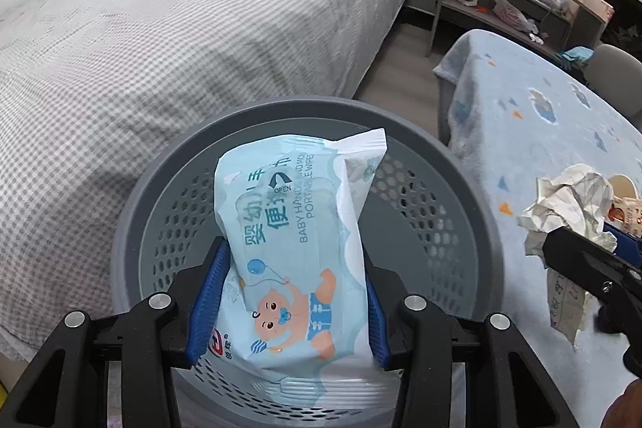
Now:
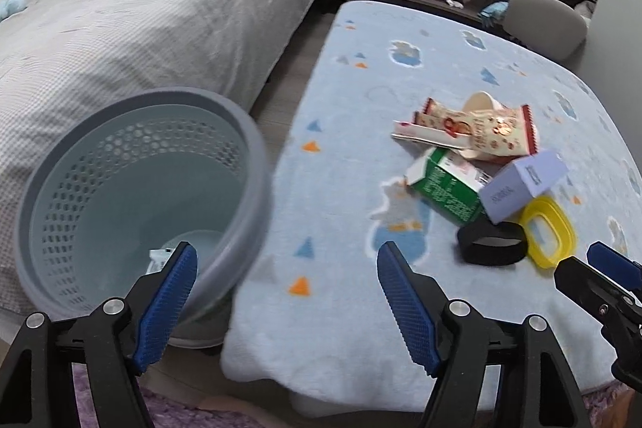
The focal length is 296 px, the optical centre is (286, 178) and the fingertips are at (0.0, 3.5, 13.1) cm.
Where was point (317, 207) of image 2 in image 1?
[520, 279]
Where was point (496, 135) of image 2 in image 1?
[638, 225]
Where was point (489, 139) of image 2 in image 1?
[633, 228]
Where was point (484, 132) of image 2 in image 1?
[631, 221]
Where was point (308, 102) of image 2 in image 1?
[489, 153]
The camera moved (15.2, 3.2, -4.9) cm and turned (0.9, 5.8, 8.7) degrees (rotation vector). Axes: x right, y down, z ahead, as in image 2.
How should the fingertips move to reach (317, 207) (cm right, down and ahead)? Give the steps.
In image 1: (520, 279)
Lens distortion: too large to triangulate
Depth by eye ≈ 23.6 cm
Right of the camera = (x - centre x) × depth / focal length = (317 - 286) × 23.6 / 296 = 2.5 cm
Down from the camera = (y - centre y) × depth / focal length = (207 - 178) × 23.6 / 296 = 2.3 cm
From the fingertips = (right, down, depth) - fingertips = (2.5, 2.3, 23.6) - (0.0, 3.5, 13.1) = (2.5, -1.2, 10.5) cm
Between the fingers? no
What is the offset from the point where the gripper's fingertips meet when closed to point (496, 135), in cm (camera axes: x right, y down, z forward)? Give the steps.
In image 1: (638, 225)
Lens distortion: too large to triangulate
Depth by eye ≈ 20.0 cm
Right of the camera ≈ 17.5 cm
Down from the camera ≈ -3.6 cm
From the fingertips = (right, down, depth) - fingertips = (17.5, -3.6, 20.0) - (0.0, 3.5, 13.1) = (17.5, -7.1, 6.9) cm
Between the fingers? no
